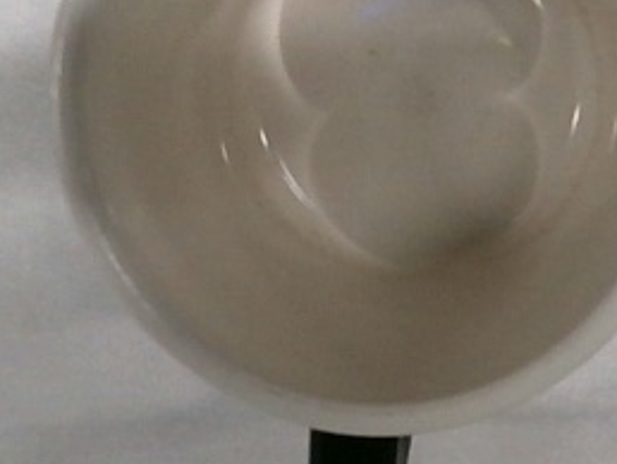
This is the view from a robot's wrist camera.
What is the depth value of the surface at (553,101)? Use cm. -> 20.7 centimetres.
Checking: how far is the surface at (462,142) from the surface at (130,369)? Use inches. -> Around 3.9 inches.
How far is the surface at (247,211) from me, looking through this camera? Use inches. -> 8.2 inches from the camera.
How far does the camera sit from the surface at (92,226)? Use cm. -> Somewhere near 17.3 centimetres.
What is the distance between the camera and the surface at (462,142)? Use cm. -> That's 21.4 centimetres.
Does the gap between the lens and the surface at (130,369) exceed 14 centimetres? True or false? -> true
